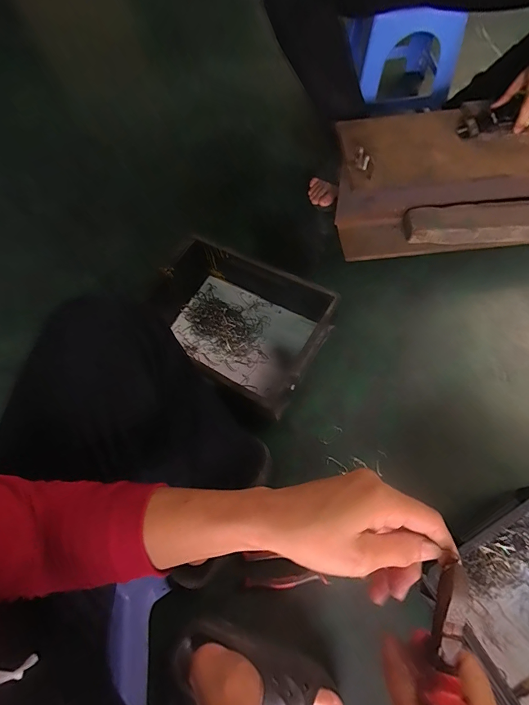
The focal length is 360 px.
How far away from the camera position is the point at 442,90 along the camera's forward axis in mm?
953

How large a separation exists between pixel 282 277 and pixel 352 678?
64.9 centimetres

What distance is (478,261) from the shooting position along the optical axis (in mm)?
806

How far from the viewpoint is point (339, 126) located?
0.739 metres

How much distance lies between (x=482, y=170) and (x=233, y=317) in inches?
21.95

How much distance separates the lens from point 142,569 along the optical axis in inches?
10.89

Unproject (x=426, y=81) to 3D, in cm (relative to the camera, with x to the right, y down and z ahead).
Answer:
(48.8, -81.8, 108.4)

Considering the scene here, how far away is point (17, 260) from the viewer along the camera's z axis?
0.869 metres

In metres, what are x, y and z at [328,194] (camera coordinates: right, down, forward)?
(0.158, -0.388, 0.883)

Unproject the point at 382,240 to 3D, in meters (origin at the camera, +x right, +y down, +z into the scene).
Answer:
(0.291, -0.276, 0.886)

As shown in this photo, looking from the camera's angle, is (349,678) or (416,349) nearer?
(349,678)

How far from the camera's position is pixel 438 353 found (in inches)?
28.89

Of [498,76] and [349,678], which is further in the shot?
[498,76]

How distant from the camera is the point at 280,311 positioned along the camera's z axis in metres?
0.775

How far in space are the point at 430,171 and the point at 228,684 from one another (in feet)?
2.765

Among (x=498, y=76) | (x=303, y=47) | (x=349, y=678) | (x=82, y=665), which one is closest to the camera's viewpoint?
(x=82, y=665)

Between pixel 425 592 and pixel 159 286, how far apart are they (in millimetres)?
681

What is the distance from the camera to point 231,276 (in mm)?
803

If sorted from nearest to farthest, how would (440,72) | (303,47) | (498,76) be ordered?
1. (303,47)
2. (498,76)
3. (440,72)

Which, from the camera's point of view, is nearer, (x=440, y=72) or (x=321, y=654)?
(x=321, y=654)

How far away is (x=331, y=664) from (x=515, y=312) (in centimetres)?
71.8

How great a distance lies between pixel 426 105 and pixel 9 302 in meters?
1.178

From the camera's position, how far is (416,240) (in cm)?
80.9
